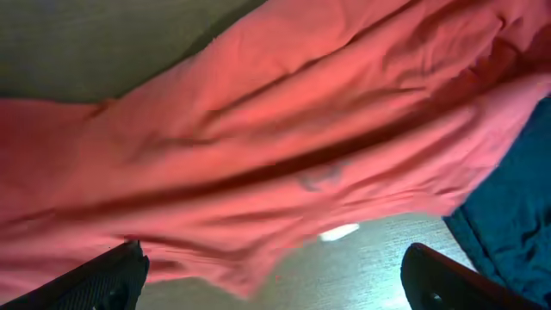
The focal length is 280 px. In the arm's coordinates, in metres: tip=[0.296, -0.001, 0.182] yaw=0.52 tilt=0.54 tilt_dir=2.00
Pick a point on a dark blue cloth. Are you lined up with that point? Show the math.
Dark blue cloth: at (500, 224)
Where the gripper would land: (263, 209)
Error right in the image ~ 0.243 m
Error up in the image ~ -0.014 m
Image right, in the arm's axes = (cos(yaw), sin(yaw)) = (cos(0.52), sin(0.52)) = (0.868, 0.497)
Image up, in the arm's axes = (-sin(yaw), cos(yaw)) = (-0.497, 0.868)
Move = error right * image right + error up * image up = 0.243 * (0.868, 0.497) + (-0.014) * (-0.497, 0.868) = (0.218, 0.109) m
Goal = tip + move = (0.296, -0.001) + (0.218, 0.109) = (0.514, 0.108) m
Distance to move = sqrt(0.218**2 + 0.109**2) = 0.244 m
Lined up (within 0.02 m)? 0.244 >= 0.02, so no
